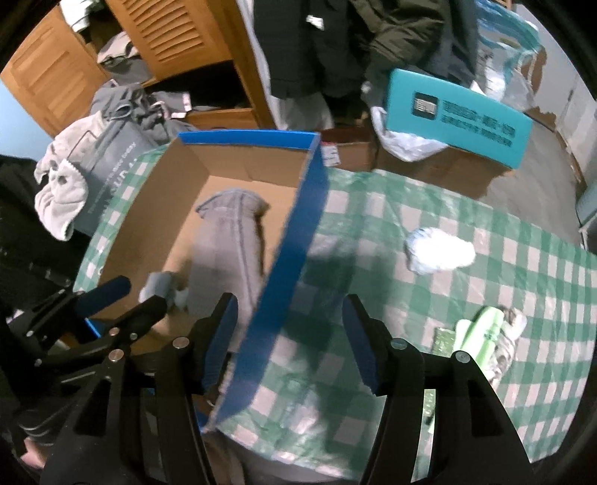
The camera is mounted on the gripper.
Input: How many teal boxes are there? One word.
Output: One
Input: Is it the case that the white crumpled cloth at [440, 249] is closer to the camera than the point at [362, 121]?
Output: yes
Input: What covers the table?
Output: A green and white checkered tablecloth covers it.
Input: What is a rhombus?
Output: A rhombus is a four-sided shape whose sides are all the same length.
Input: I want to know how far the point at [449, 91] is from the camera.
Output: 28.4 centimeters
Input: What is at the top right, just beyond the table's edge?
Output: It is a teal box with dark printing on its side.
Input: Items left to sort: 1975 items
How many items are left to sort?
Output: 1975 items
